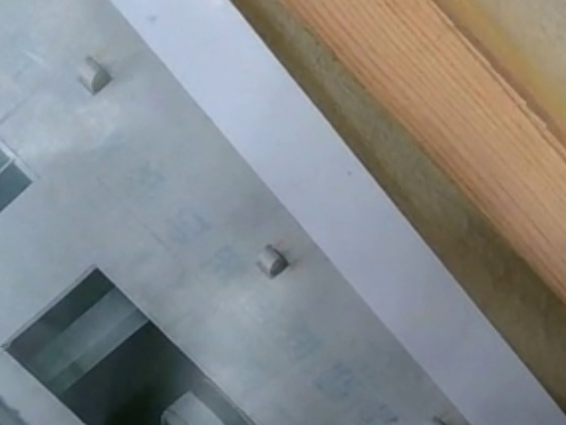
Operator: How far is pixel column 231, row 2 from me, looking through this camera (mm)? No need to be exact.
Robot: About 137 mm
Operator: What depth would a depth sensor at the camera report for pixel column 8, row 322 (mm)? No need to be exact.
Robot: About 151 mm
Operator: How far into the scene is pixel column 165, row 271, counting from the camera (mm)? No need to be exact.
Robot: About 146 mm
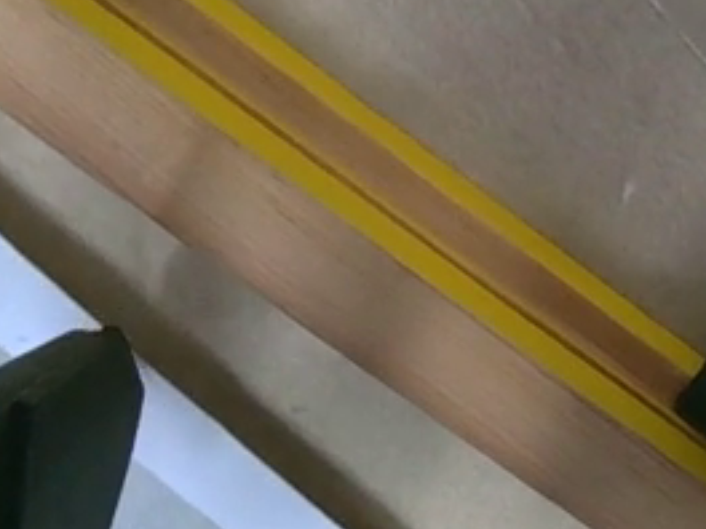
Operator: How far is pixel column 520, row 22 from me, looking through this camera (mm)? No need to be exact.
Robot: About 133 mm
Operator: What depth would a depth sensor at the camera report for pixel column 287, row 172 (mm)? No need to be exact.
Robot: About 133 mm
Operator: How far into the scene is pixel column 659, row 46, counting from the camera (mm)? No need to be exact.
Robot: About 130 mm
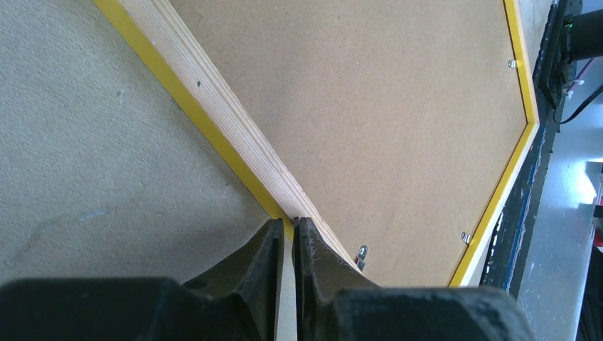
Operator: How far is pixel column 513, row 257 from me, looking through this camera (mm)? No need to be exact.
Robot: About 390 mm
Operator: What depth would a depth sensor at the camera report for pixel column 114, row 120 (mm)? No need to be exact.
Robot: About 115 mm
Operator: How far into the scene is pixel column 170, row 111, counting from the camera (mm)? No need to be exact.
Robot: About 127 mm
